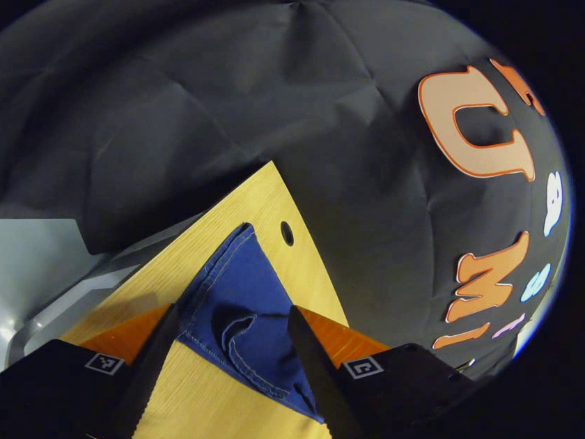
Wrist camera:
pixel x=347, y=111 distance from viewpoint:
27.3 cm
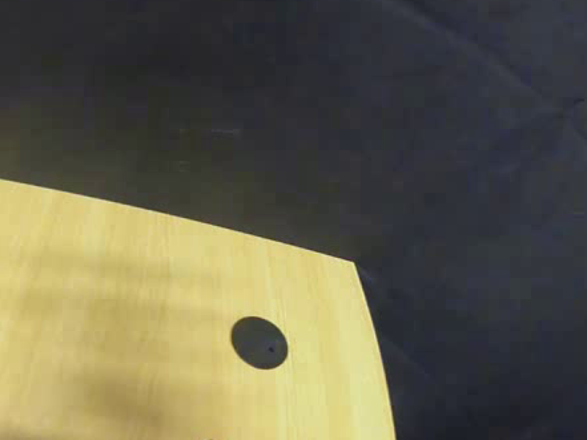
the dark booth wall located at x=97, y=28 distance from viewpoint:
23.9 cm
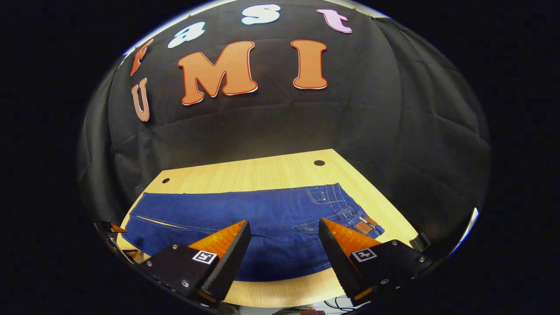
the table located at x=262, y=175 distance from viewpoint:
58.5 cm
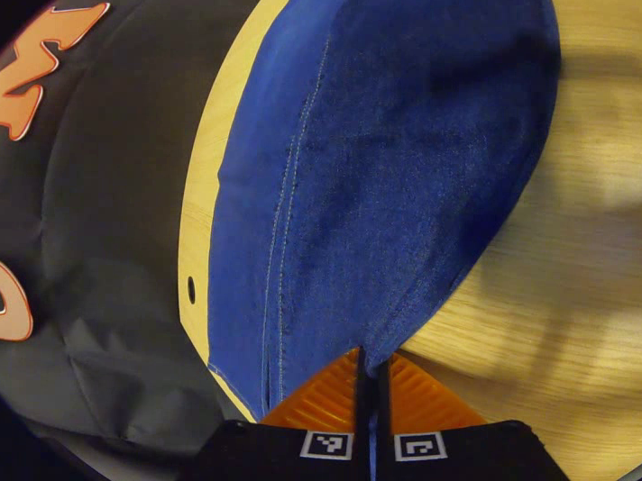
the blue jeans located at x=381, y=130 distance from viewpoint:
13.6 cm
